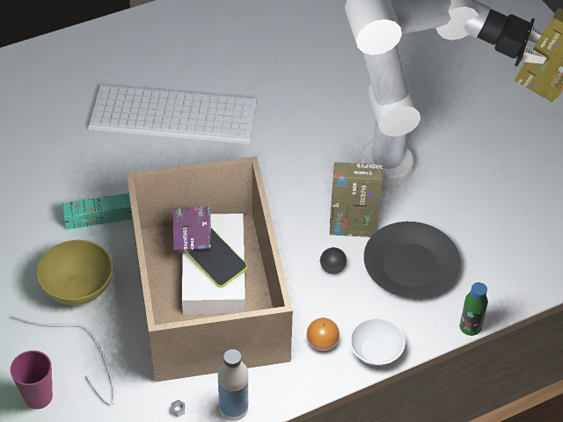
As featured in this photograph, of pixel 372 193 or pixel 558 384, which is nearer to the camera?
pixel 558 384

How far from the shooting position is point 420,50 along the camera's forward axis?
2901mm

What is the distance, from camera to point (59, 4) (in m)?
3.749

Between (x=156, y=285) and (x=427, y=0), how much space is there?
773mm

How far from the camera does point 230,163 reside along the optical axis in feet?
8.001

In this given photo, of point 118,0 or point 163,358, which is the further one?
point 118,0

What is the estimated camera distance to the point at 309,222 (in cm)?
256.4

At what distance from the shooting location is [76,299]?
235.8 cm

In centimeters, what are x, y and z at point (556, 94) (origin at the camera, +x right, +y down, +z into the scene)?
(56.2, -23.8, 252.1)

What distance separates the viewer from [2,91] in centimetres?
279.3

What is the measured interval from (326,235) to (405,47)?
0.599m

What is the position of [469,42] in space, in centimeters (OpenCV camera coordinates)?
(44.5, -39.9, 292.1)

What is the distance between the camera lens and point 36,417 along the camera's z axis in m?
2.262

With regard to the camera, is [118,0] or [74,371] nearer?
[74,371]

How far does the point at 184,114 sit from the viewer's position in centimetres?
273.3

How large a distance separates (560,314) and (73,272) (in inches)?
56.48

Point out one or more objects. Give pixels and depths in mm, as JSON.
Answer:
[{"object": "ball", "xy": [333, 260], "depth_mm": 2441}]

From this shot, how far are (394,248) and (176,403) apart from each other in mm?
566
